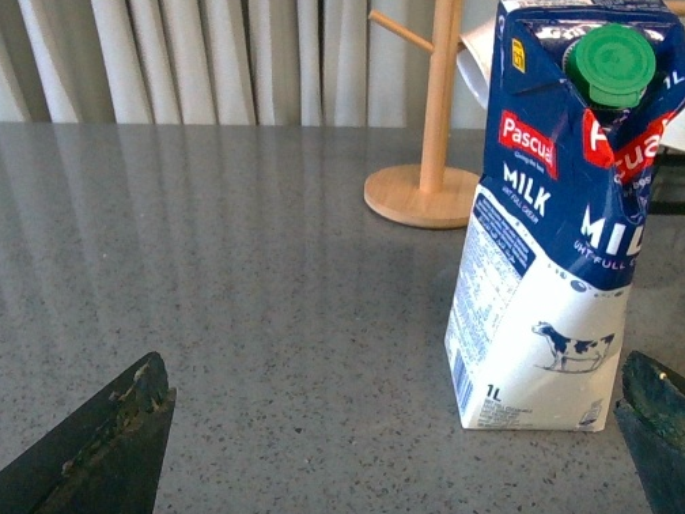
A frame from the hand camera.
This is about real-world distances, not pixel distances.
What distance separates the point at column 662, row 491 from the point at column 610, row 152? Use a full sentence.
The estimated distance from the point at column 610, row 152 to the point at column 662, row 491 is 0.124 meters.
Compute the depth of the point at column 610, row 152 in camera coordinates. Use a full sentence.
From the viewpoint of this photo, the point at column 610, row 152 is 0.181 meters away.
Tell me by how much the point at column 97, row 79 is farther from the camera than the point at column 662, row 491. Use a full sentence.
How much farther the point at column 97, row 79 is than the point at column 662, row 491 from the camera: 0.644 meters.
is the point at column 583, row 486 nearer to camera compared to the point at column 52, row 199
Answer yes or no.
Yes
